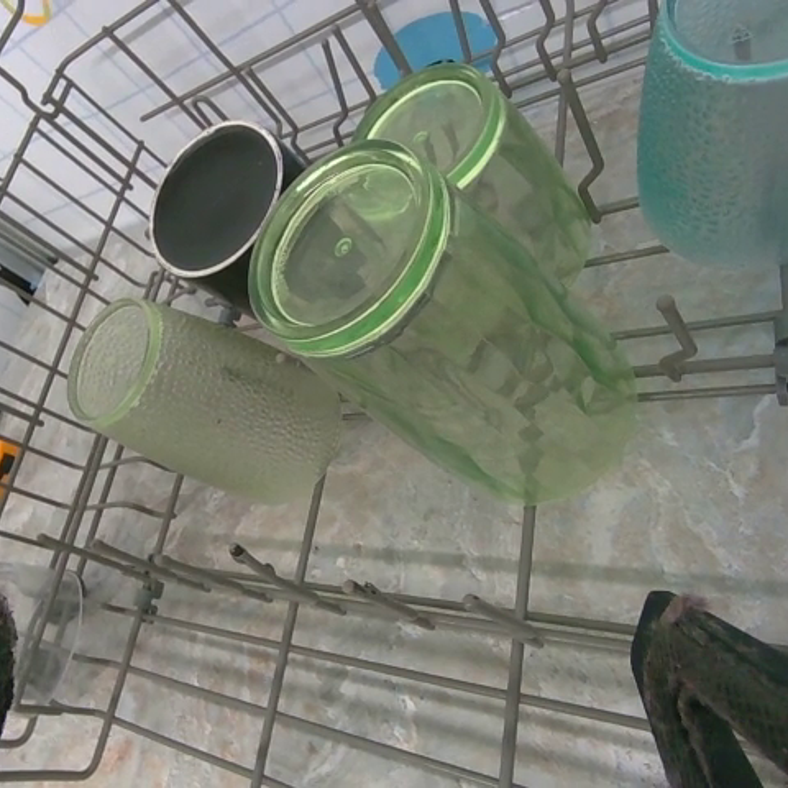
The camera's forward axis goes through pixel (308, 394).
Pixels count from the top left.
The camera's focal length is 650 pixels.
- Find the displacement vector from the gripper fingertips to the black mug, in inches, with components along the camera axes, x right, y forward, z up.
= (-1.8, 8.2, 5.0)
